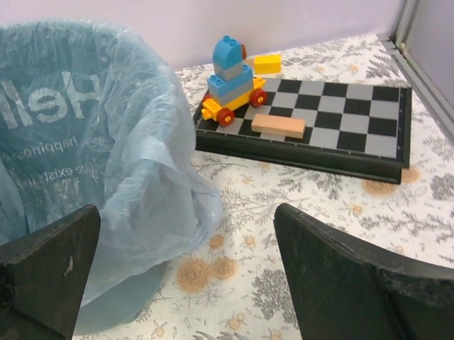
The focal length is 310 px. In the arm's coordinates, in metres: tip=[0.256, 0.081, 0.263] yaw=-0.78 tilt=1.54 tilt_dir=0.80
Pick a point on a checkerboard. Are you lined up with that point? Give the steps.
Checkerboard: at (355, 115)
Where the gripper would land if lowered vertically: (240, 325)
Gap right in the picture: about 0.199 m
Gap up in the picture: about 0.266 m
Picture right, in the arm's axes = (cos(yaw), sin(yaw)) = (cos(-0.78), sin(-0.78)) = (0.711, -0.703)
Picture up, in the arm's axes = (-sin(yaw), cos(yaw)) = (0.703, 0.711)
Move = gap right * picture right + gap up * picture up = 0.199 * (0.711, -0.703) + 0.266 * (0.703, 0.711) = (0.328, 0.049) m
New position = tip + move = (0.256, 0.081) + (0.328, 0.049) = (0.584, 0.130) m
Length of the move = sqrt(0.328^2 + 0.049^2) = 0.332 m
Lined up (within 0.02 m)? 0.332 >= 0.02, so no
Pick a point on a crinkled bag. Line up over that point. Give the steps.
Crinkled bag: at (40, 127)
Where the gripper would land if lowered vertically: (240, 325)
Gap right in the picture: about -0.182 m
Gap up in the picture: about 0.168 m
Picture right, in the arm's axes = (cos(yaw), sin(yaw)) = (cos(-0.78), sin(-0.78)) = (0.711, -0.703)
Picture up, in the arm's axes = (-sin(yaw), cos(yaw)) = (0.703, 0.711)
Move = gap right * picture right + gap up * picture up = -0.182 * (0.711, -0.703) + 0.168 * (0.703, 0.711) = (-0.011, 0.247) m
New position = tip + move = (0.256, 0.081) + (-0.011, 0.247) = (0.245, 0.328) m
Length of the move = sqrt((-0.011)^2 + 0.247^2) = 0.247 m
Lined up before the move (within 0.02 m)? 0.247 >= 0.02, so no
